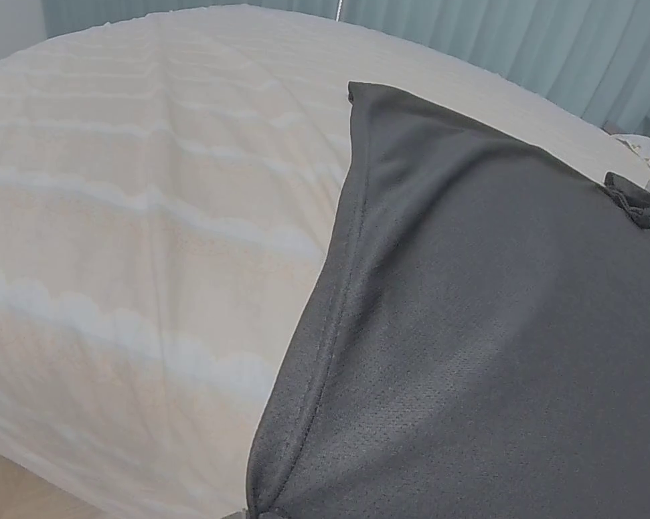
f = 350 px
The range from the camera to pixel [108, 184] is 179mm.
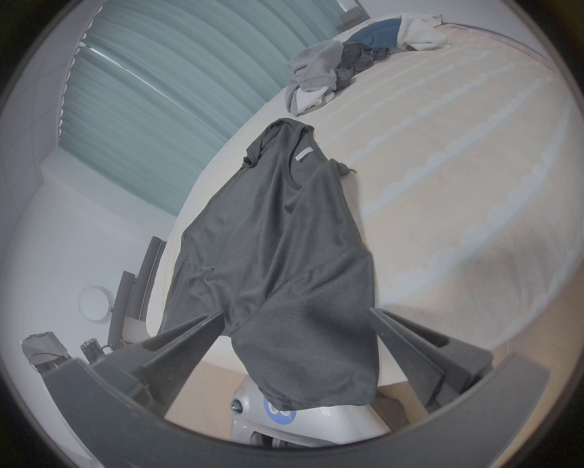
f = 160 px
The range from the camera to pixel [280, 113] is 503mm.
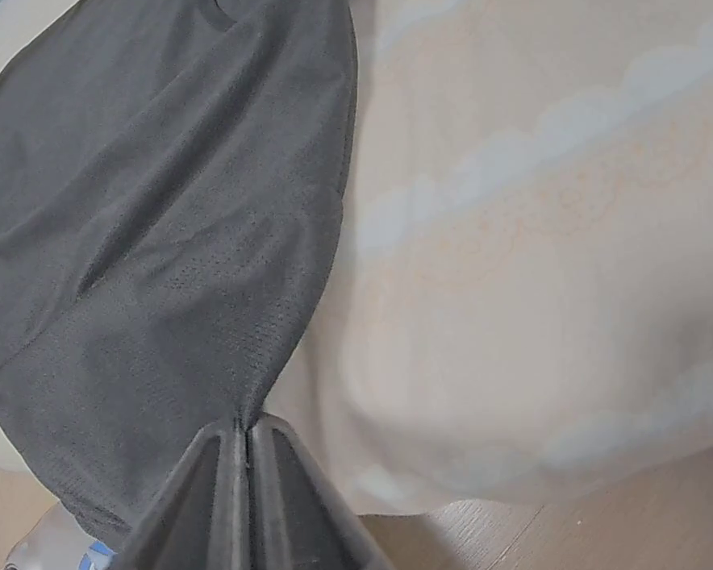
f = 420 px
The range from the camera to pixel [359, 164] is 131mm.
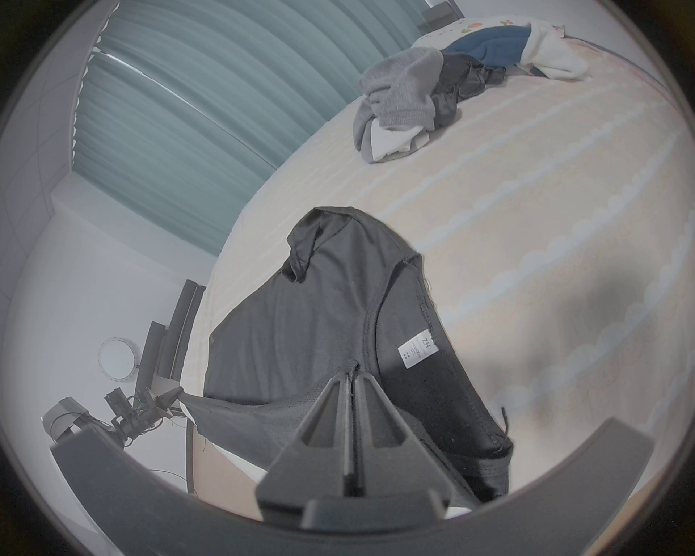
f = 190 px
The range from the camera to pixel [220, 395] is 316mm.
